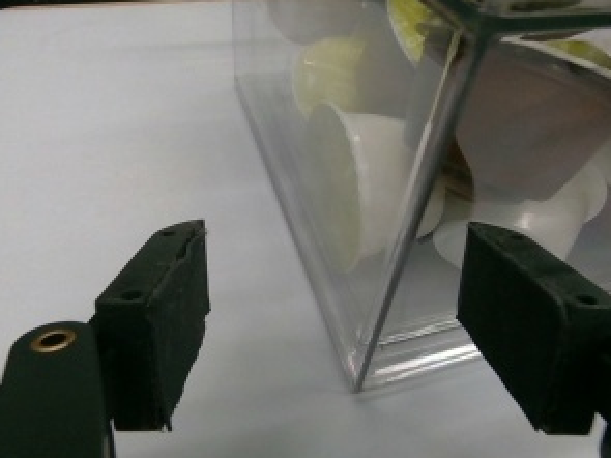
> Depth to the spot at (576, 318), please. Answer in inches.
I'd say 2.9 inches.
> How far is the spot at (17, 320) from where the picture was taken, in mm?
The depth is 174 millimetres.
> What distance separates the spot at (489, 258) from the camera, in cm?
About 9.9 centimetres.
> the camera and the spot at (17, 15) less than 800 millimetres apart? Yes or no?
yes
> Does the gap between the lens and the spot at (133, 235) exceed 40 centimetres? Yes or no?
no
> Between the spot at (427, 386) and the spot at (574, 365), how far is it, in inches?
Best guess: 5.0 inches.
